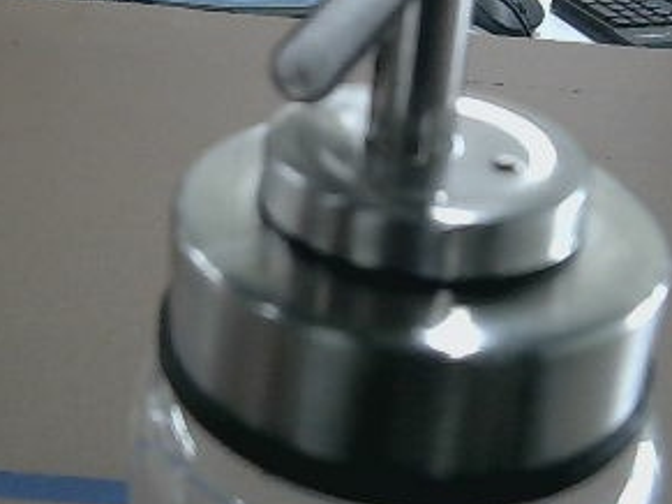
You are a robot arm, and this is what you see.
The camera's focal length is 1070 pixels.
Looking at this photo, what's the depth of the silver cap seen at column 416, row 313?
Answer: 94 millimeters
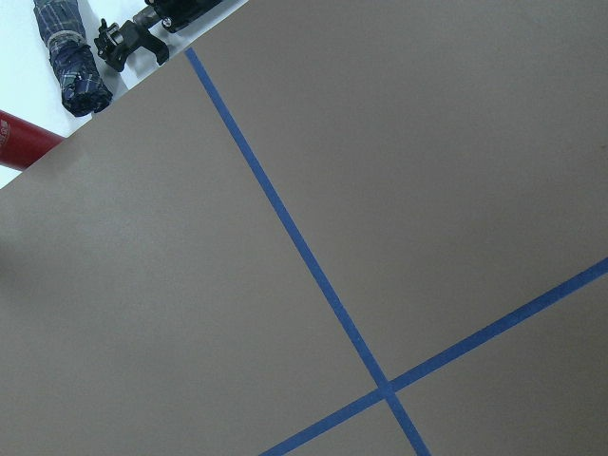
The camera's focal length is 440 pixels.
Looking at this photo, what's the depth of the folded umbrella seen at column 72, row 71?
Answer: 567 millimeters
